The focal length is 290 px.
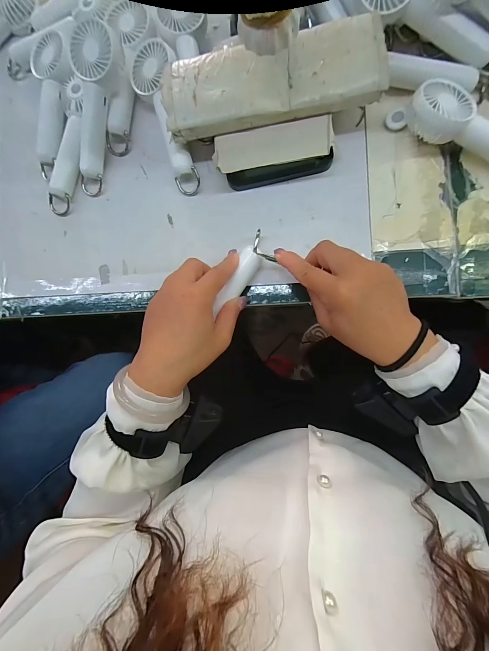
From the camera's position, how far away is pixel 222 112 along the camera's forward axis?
292 mm

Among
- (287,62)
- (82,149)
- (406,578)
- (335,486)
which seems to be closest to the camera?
(406,578)

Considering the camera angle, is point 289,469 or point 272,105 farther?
point 272,105

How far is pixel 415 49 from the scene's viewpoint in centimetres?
31.5

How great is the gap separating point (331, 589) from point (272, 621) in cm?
3.9

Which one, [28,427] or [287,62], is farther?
[28,427]

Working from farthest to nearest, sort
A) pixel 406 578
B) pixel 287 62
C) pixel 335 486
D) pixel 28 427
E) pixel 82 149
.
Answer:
pixel 28 427
pixel 82 149
pixel 287 62
pixel 335 486
pixel 406 578

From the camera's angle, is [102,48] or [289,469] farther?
[102,48]

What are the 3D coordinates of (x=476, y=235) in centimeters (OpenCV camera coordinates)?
(23.4, -9.1, 29.5)

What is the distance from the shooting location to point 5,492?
1.684 ft

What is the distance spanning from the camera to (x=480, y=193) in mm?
298

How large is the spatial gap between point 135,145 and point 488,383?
1.473 feet

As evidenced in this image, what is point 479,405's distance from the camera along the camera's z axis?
0.244 m

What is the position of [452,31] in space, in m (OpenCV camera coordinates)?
(0.198, -0.280, 0.278)

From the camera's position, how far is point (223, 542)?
0.631 feet

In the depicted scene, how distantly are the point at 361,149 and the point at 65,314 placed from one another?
394 millimetres

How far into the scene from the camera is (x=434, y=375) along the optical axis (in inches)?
9.72

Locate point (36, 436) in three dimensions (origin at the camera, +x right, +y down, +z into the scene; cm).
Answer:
(-39.4, 21.1, 55.5)

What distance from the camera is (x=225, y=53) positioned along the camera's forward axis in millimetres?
290

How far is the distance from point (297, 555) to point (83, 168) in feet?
1.409

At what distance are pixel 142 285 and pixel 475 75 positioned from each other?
402 millimetres

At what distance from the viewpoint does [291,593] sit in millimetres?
168

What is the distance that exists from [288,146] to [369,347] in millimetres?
216
